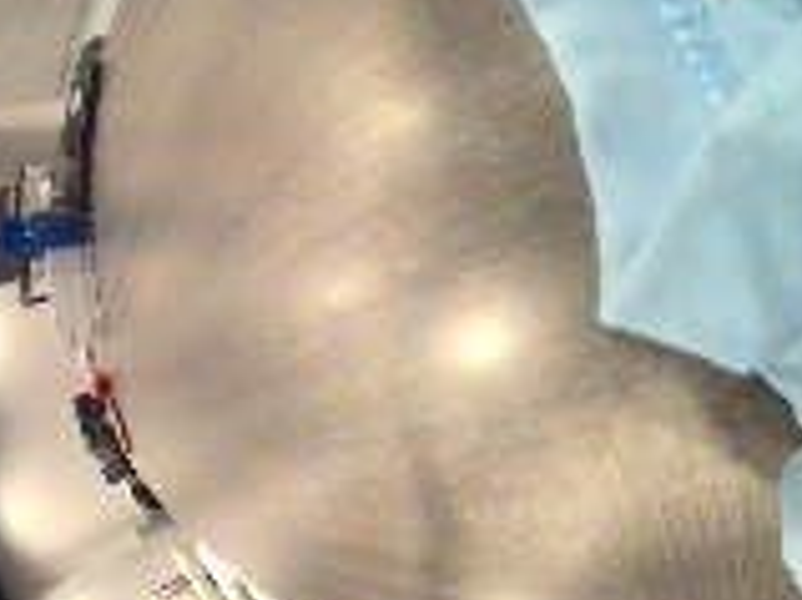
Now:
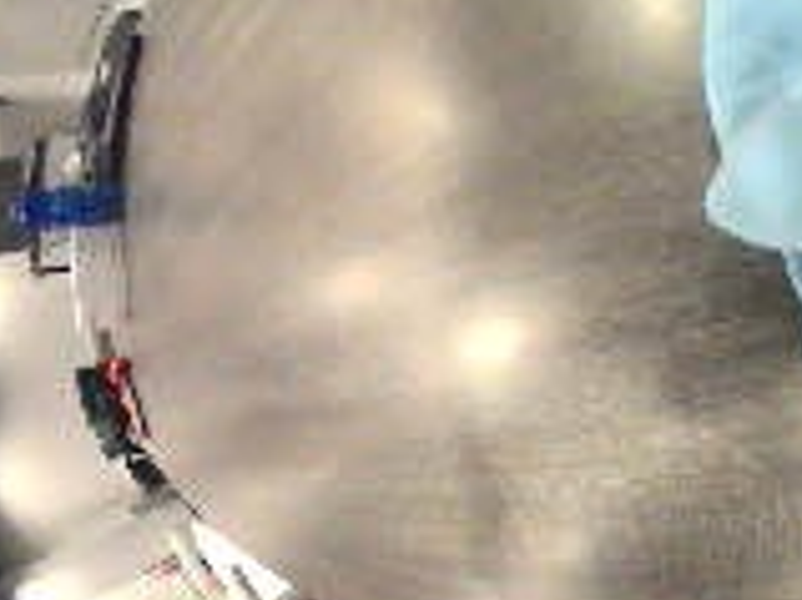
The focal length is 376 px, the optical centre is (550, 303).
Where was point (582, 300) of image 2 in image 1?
[382, 254]
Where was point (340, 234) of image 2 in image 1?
[219, 223]
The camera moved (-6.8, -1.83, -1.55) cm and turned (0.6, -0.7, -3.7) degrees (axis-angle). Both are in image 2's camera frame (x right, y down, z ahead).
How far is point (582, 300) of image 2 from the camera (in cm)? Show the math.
Match in image 1: (382, 254)
Lens distortion: too large to triangulate
Estimated depth ≈ 14.1 cm
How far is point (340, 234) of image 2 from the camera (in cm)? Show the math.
Match in image 1: (219, 223)
Lens distortion: too large to triangulate
Estimated depth ≈ 18.4 cm
